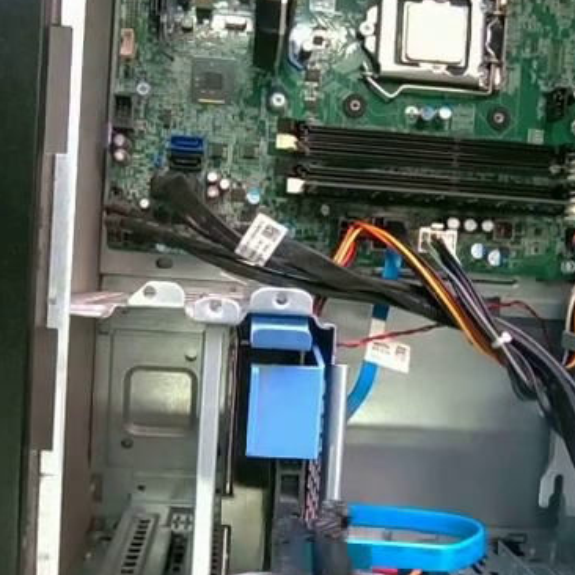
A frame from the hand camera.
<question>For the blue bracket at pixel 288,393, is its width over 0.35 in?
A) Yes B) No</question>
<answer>A)</answer>
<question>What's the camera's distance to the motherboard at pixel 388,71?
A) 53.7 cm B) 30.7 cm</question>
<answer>B)</answer>
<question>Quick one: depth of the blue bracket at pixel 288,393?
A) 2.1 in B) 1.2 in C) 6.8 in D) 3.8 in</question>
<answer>C)</answer>
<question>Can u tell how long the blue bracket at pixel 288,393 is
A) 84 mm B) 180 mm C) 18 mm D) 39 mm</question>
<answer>D)</answer>
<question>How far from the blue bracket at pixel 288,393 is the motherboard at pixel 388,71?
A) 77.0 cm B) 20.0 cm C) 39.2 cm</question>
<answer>B)</answer>
